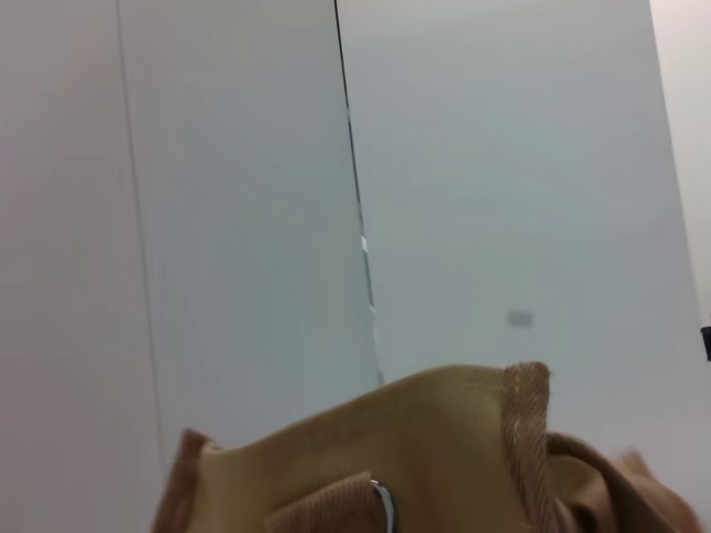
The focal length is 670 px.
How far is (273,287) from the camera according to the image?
0.739 m

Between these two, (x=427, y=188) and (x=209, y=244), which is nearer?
(x=209, y=244)

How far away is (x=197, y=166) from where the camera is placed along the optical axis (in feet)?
2.191

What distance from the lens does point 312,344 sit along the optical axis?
0.784 m

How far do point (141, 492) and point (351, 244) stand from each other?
470mm

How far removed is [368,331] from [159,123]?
40.2cm

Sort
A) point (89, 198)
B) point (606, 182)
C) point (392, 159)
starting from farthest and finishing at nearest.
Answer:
point (392, 159) > point (606, 182) > point (89, 198)

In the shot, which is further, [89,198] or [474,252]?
[474,252]

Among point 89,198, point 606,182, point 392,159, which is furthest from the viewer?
point 392,159

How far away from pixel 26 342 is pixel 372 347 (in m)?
0.509

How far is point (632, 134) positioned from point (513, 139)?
0.137 m

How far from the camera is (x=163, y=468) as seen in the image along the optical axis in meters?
0.545

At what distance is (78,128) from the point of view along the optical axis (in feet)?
1.791

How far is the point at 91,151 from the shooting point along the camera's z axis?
0.553 metres

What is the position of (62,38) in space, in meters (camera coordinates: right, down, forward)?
(-0.229, -0.186, 0.549)

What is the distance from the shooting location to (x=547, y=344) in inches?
31.85

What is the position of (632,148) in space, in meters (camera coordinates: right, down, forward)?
(0.330, -0.141, 0.792)

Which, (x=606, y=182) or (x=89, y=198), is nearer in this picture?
(x=89, y=198)

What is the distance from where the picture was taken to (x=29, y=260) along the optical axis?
0.481 m

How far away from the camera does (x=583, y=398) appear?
2.575 ft

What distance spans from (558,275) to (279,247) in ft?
1.094

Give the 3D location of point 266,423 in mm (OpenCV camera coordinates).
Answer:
(-82, 154, 675)

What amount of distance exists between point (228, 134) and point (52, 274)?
28.5 cm
